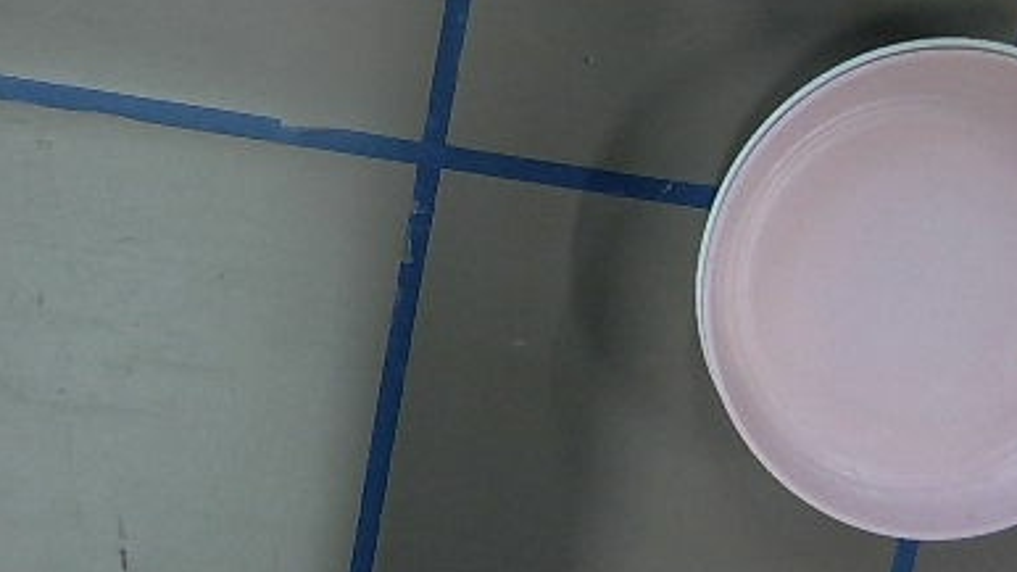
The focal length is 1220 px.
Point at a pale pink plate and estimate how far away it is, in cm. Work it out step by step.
Position in the image: (944, 286)
Opposite edges: (937, 40), (937, 541)
Apparent span = 541 - 40 = 501 px
Real span ≈ 20.9 cm
Distance = focal length · real span / apparent span = 1220 · 20.9 / 501 = 50.9 cm
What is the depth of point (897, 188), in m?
0.519
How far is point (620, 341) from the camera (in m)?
0.531
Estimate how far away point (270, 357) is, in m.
0.525
